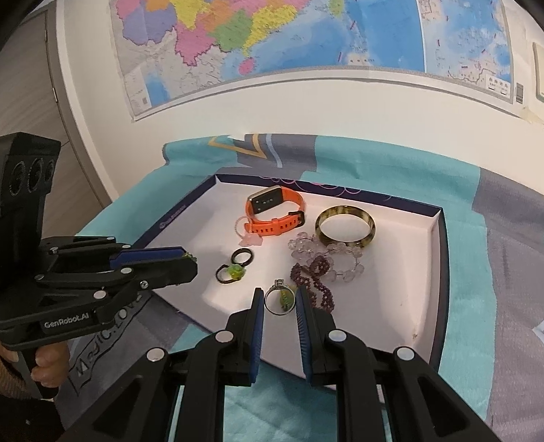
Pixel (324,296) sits 15.5 cm from the camera.
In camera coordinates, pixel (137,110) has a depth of 55.2 cm.
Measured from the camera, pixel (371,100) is 25.8 cm away.
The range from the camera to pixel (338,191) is 23.4 cm.
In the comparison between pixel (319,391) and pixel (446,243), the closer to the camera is pixel (319,391).
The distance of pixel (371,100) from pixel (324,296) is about 26.7 cm.
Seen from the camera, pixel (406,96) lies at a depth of 22.5 cm.
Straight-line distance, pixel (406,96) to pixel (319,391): 33.3 cm.
